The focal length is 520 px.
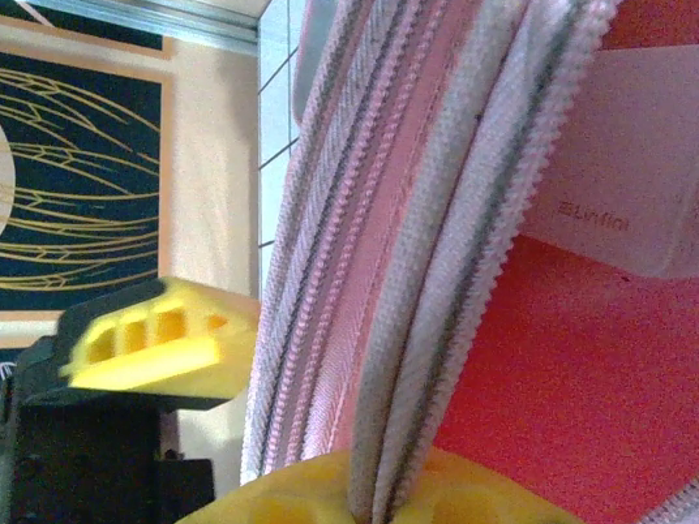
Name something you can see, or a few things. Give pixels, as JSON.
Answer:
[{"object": "student bag", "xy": [569, 395]}, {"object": "white block", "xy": [640, 162]}]

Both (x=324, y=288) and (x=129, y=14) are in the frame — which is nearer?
(x=324, y=288)

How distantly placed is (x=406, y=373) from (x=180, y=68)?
75.3cm

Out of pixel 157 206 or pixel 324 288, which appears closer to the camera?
pixel 324 288

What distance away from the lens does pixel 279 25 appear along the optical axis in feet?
2.025

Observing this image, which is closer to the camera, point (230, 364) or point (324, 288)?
point (324, 288)

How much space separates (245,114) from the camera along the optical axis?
2.475 feet

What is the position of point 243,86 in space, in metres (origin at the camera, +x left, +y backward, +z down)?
(0.154, -0.758, -0.254)

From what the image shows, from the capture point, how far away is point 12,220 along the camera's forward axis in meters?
0.613

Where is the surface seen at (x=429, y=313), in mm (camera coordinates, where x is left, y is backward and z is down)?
(-10, -66, 7)

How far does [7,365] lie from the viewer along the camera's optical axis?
594mm

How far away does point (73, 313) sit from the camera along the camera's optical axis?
0.158 meters

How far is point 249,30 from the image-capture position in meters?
0.751

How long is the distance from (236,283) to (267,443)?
25.38 inches

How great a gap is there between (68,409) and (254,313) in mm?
77

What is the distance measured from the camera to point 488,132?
63mm

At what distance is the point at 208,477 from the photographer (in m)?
0.186

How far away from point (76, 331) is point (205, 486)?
7.4 cm
